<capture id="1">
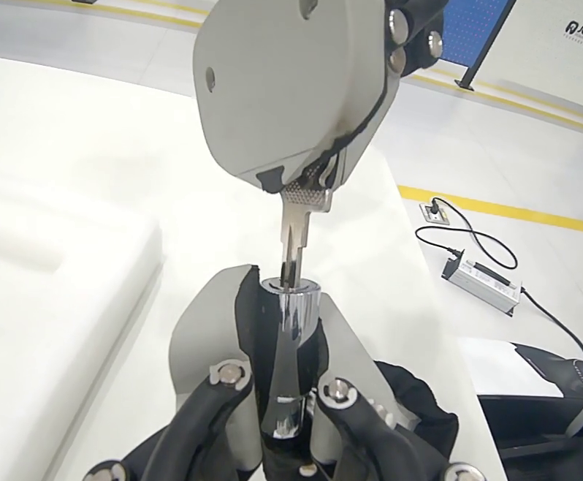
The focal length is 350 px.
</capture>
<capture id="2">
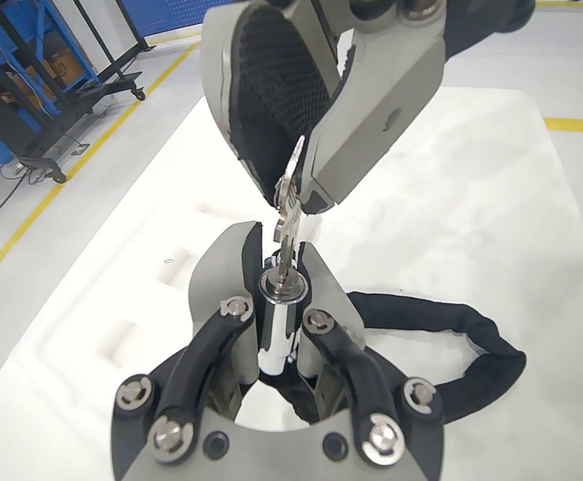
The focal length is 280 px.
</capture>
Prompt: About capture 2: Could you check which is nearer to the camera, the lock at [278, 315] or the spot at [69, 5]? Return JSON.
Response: {"value": "lock at [278, 315]"}

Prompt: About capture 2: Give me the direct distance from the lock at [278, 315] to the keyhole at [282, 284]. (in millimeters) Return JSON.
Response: {"value_mm": 11}

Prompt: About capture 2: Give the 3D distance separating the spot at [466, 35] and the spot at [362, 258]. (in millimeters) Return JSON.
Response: {"value_mm": 249}

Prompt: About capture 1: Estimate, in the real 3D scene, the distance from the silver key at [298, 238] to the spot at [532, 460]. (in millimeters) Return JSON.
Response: {"value_mm": 709}

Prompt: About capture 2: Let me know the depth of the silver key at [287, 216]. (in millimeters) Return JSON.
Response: {"value_mm": 93}

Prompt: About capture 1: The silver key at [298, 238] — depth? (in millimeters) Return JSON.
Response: {"value_mm": 108}

